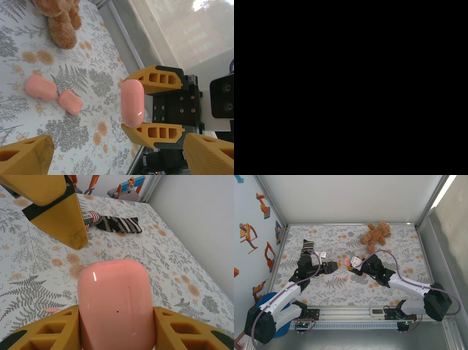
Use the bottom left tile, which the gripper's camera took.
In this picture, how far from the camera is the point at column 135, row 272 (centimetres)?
8.4 cm
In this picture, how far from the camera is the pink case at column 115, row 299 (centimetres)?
7.9 cm
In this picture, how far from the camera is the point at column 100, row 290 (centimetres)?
7.9 cm
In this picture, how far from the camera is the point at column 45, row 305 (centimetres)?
26.2 cm
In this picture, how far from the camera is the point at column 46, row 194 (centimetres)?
6.3 cm
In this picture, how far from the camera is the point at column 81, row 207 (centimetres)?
50.6 cm
